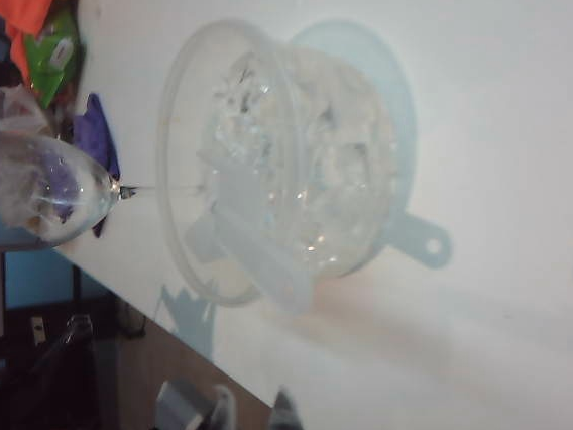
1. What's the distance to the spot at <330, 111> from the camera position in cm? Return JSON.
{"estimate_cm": 25.9}
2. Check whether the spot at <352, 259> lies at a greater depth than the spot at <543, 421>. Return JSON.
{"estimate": true}
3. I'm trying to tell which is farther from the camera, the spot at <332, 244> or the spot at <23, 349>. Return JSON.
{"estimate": "spot at <23, 349>"}
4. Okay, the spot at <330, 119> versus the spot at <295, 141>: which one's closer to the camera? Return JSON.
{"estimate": "spot at <295, 141>"}
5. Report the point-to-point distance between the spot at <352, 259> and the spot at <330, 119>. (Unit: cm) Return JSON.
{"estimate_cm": 8.1}
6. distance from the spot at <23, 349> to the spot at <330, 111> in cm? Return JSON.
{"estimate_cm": 31.5}
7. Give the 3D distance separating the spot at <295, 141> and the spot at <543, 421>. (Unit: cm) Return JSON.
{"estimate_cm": 16.1}
